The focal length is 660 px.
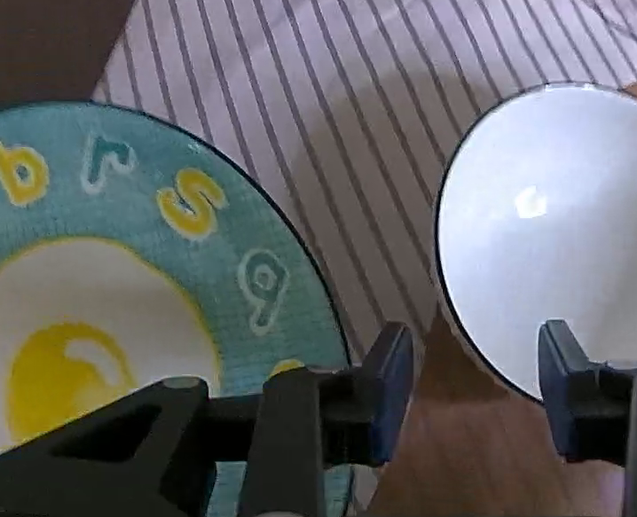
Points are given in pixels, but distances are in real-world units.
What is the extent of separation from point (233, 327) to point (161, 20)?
0.129 metres

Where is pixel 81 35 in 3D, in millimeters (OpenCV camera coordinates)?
(-104, -90, 258)

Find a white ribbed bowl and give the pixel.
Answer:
[591, 240]

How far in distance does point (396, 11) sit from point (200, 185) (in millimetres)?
117

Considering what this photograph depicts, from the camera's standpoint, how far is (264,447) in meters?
0.084

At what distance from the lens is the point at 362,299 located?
0.764ft

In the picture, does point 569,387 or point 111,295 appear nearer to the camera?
point 569,387

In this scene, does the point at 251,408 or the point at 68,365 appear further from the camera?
the point at 68,365

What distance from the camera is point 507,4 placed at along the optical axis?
26.6 centimetres

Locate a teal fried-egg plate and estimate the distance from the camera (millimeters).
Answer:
(52, 276), 221 millimeters

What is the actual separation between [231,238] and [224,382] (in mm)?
50

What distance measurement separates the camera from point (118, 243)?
0.223 meters

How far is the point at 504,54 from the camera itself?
26.0cm

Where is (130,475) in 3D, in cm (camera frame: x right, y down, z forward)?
(-2.4, 2.6, 7.6)

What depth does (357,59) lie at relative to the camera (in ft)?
0.842

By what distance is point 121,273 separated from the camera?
0.225 metres

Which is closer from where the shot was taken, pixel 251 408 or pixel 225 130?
pixel 251 408

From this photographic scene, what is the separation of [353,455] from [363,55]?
19.1cm

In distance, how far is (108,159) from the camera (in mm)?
210
